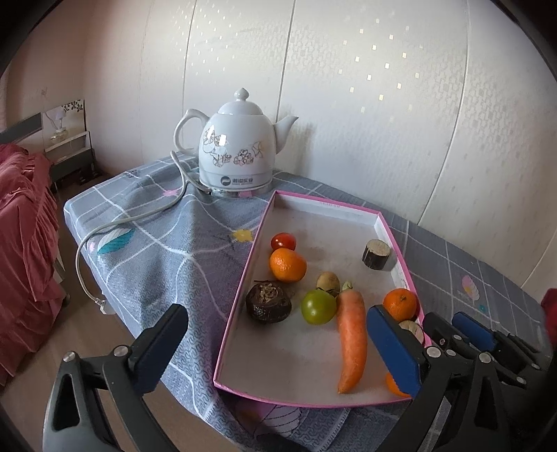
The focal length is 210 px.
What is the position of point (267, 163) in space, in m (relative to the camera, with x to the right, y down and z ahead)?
(-0.017, -0.146, 0.374)

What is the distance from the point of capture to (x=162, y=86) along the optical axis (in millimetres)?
588

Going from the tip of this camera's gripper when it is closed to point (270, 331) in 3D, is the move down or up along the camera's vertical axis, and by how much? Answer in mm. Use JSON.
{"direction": "down", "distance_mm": 49}

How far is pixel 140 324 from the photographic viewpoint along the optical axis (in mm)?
168

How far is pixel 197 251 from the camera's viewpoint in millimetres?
218

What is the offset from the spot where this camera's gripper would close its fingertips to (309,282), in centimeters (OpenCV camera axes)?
(3.8, 1.1, 11.2)

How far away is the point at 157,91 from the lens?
2.013 feet

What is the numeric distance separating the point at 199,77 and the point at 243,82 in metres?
0.195

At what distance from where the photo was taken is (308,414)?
12.7cm

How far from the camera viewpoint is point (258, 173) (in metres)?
0.371

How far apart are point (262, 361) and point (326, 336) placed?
0.217ft

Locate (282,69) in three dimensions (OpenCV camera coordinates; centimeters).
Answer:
(1.4, -41.2, 38.5)

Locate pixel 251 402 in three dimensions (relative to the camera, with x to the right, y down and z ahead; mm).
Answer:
(-19, 125, 133)

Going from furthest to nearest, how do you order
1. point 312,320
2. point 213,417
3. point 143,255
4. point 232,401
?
point 143,255
point 312,320
point 232,401
point 213,417

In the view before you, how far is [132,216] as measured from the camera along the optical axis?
298 millimetres

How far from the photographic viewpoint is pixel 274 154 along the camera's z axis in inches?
15.18

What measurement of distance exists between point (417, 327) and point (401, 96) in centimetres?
40.8

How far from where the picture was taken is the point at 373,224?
35.1 centimetres

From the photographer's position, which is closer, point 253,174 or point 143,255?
point 143,255

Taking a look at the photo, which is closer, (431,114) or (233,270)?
(233,270)

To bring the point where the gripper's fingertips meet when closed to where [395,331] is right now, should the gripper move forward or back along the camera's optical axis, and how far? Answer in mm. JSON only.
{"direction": "back", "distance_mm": 53}

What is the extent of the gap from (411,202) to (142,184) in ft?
1.890

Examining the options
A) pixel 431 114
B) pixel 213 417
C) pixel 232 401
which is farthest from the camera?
pixel 431 114

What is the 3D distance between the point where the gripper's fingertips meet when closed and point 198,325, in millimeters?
72

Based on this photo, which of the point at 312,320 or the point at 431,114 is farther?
the point at 431,114

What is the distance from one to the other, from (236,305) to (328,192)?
1.133ft

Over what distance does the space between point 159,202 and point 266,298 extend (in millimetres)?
282
